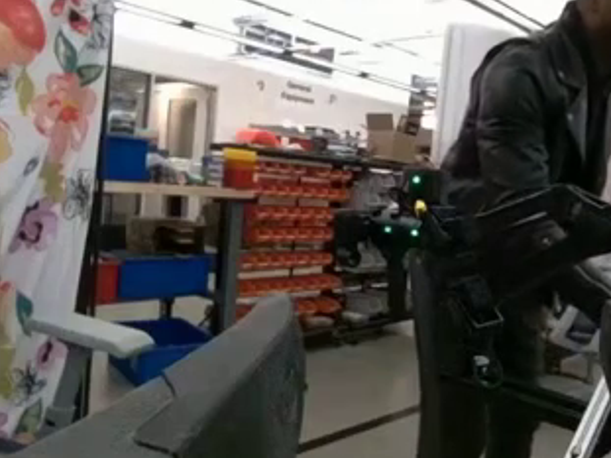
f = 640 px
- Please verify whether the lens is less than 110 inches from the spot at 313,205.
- No
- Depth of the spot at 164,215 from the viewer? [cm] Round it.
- ~354 centimeters
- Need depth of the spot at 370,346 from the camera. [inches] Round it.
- ~163 inches
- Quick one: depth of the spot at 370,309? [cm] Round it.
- ~437 centimeters
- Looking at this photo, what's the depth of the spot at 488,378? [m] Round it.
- ~0.90 meters
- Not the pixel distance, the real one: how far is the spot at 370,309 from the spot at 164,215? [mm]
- ~1582 millimeters
